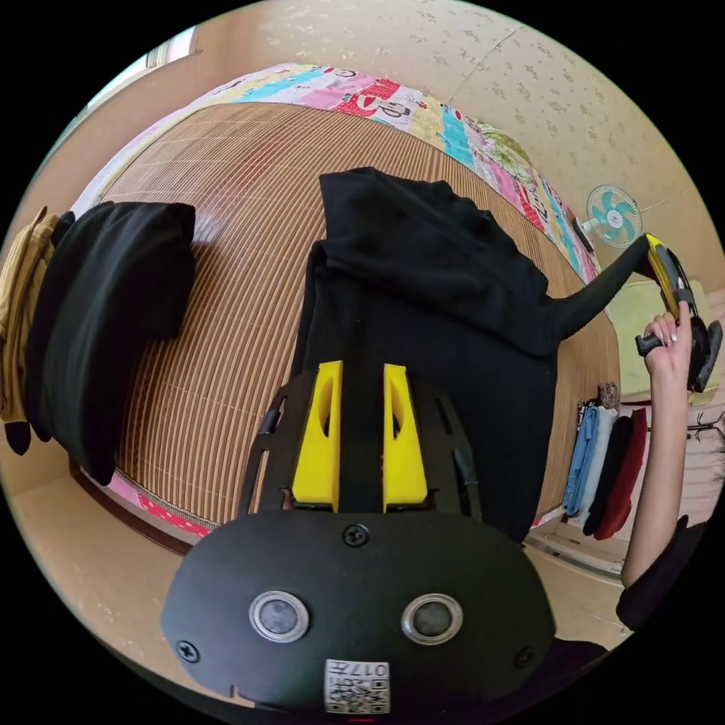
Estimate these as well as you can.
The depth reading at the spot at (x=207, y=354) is nineteen centimetres.
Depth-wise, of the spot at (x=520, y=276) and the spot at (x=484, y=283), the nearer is the spot at (x=484, y=283).
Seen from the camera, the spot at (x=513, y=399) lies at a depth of thirty-one centimetres.
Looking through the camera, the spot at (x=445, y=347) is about twenty-seven centimetres away.
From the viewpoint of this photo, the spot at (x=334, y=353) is twenty-two centimetres away.
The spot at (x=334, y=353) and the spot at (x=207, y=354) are fourteen centimetres apart.
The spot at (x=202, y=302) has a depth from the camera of nineteen centimetres.
